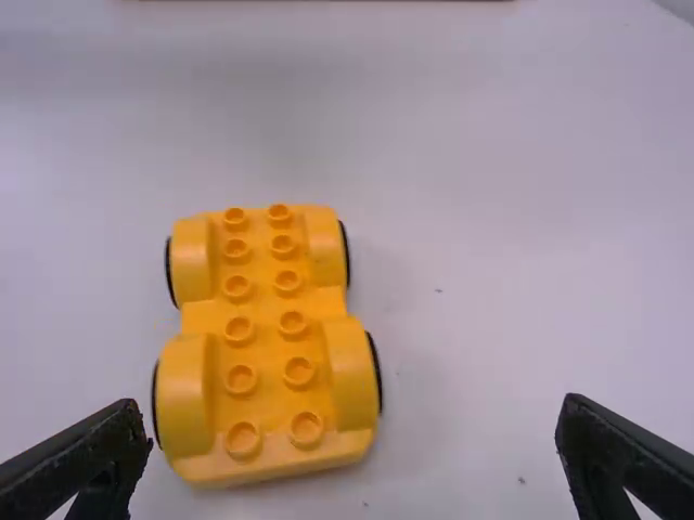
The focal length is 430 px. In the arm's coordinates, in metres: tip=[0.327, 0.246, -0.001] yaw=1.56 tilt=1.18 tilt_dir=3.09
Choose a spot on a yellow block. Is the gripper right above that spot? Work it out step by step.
Yellow block: pixel (266, 390)
Going straight down, the gripper lands at: (345, 448)
Offset right in the picture ~ -0.022 m
Offset up in the picture ~ 0.015 m
Picture right, in the arm's axes = (cos(yaw), sin(yaw)) = (cos(1.56), sin(1.56)) = (0.011, 1.000)
Picture up, in the arm's axes = (-sin(yaw), cos(yaw)) = (-1.000, 0.011)
Move = offset right * picture right + offset up * picture up = -0.022 * (0.011, 1.000) + 0.015 * (-1.000, 0.011) = (-0.015, -0.022) m
Goal = tip + move = (0.327, 0.246) + (-0.015, -0.022) = (0.312, 0.224) m
Length of the move = sqrt((-0.015)**2 + (-0.022)**2) = 0.027 m
Lined up (within 0.02 m)? 0.027 >= 0.02, so no
